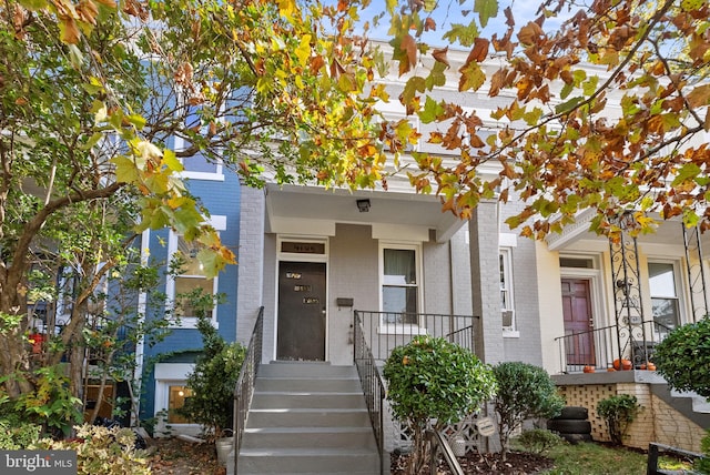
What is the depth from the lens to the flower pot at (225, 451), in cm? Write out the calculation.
Edges: (224, 437), (224, 466)
True size across the view ≈ 35.7 cm
Size in pixels = 466 - 437 = 29 px
Focal length ≈ 570 px
Depth = focal length × true size / size in pixels = 570 × 35.7 / 29 = 701.7 cm
